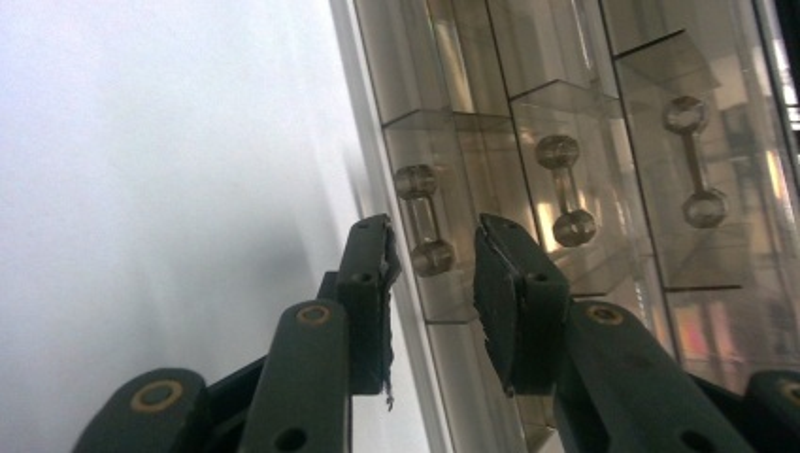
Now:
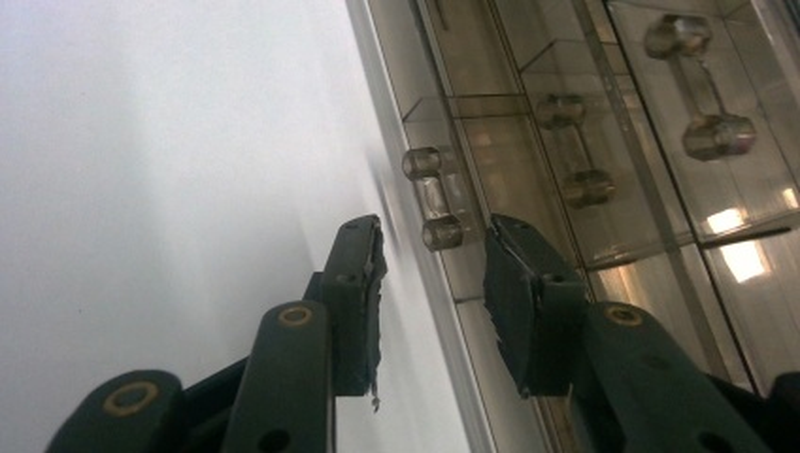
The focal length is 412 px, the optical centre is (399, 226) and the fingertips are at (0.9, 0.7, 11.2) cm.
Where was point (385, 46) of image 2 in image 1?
[367, 38]
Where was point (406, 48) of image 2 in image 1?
[389, 45]
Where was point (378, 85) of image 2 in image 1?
[356, 81]
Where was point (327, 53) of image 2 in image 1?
[304, 33]
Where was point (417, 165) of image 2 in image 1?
[417, 184]
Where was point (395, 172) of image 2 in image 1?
[372, 183]
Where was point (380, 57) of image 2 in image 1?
[358, 47]
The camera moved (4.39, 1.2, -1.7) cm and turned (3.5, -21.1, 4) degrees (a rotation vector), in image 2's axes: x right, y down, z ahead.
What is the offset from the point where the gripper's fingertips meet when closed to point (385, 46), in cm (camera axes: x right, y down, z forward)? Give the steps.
In image 1: (367, 38)
Lens distortion: small
With the camera's turn undone = (367, 38) rotated by (-3.5, 21.1, -4) degrees = (508, 59)
Parallax in x = 508 - 385 = 123 px
Pixels from centre = 508 - 399 = 109 px
Depth = (focal length · move right - pixels from centre · move ahead) / parallax = (412 · 4.39 - 109 · (-1.7)) / 123 = (1808.68 - (-185.3)) / 123 = 1993.98 / 123 = 16.2 cm
Right of the camera = (x - centre x) · depth / focal length = (385 - 399) · 16.2 / 412 = -0.6 cm
Down from the camera = (y - centre y) · depth / focal length = (46 - 226) · 16.2 / 412 = -7.1 cm
From the fingertips = (right, down, depth) - fingertips = (-0.6, -7.1, 16.2) - (0.9, 0.7, 11.2) = (-1.5, -7.8, 5.0) cm
Is that point where the fingertips would close? no
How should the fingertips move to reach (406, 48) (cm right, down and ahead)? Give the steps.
In image 1: (389, 45)
Lens distortion: small
With the camera's turn undone = (389, 45) rotated by (-3.5, 21.1, -4) degrees = (532, 61)
Parallax in x = 532 - 406 = 126 px
Pixels from centre = 532 - 399 = 133 px
Depth = (focal length · move right - pixels from centre · move ahead) / parallax = (412 · 4.39 - 133 · (-1.7)) / 126 = (1808.68 - (-226.1)) / 126 = 2034.78 / 126 = 16.1 cm
Right of the camera = (x - centre x) · depth / focal length = (406 - 399) · 16.1 / 412 = 0.3 cm
Down from the camera = (y - centre y) · depth / focal length = (48 - 226) · 16.1 / 412 = -7.0 cm
From the fingertips = (right, down, depth) - fingertips = (0.3, -7.0, 16.1) - (0.9, 0.7, 11.2) = (-0.6, -7.7, 4.9) cm
Is that point where the fingertips would close? no
